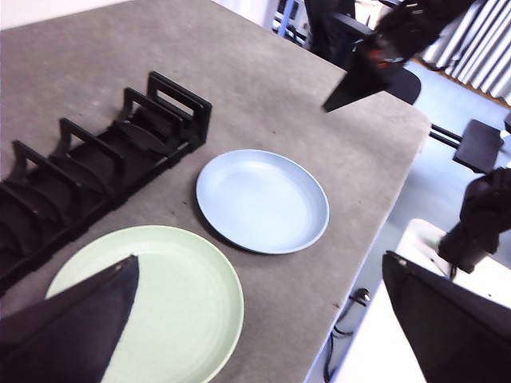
For the fingers to point right at the green plate near [159, 299], the wrist-cam view says move down.
The remaining forward travel before the fingers are even with the green plate near [159, 299] is 22.8 cm.
I need to move sideways to line up with the green plate near [159, 299], and the move is 11.6 cm to the left.
